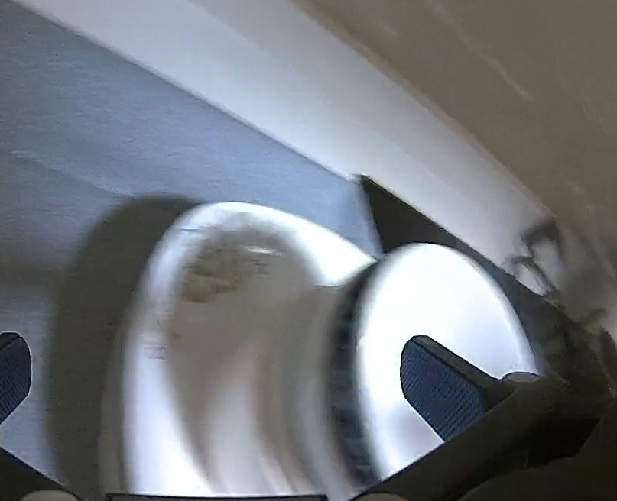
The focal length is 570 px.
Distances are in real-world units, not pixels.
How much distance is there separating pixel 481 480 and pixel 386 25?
1.644 ft

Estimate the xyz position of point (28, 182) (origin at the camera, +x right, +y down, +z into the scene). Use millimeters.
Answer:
(-131, -31, 243)

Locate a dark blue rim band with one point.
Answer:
(349,379)

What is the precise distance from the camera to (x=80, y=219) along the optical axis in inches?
10.09

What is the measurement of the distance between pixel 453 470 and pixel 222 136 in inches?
12.10

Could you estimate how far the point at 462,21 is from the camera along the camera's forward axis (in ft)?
1.673

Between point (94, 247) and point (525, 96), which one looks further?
point (525, 96)

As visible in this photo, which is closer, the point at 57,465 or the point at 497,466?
the point at 497,466

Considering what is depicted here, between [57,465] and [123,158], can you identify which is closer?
[57,465]

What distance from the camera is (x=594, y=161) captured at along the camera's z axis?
0.675 m

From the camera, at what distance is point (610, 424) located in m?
0.081

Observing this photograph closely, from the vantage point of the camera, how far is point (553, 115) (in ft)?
2.009

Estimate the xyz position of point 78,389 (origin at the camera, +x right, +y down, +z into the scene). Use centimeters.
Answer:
(-9.5, 6.0, 22.0)

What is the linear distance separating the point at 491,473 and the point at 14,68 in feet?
0.953

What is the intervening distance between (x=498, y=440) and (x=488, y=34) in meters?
0.527

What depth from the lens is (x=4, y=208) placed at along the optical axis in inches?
9.00

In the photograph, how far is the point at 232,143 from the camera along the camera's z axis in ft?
1.171

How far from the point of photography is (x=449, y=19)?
20.00 inches
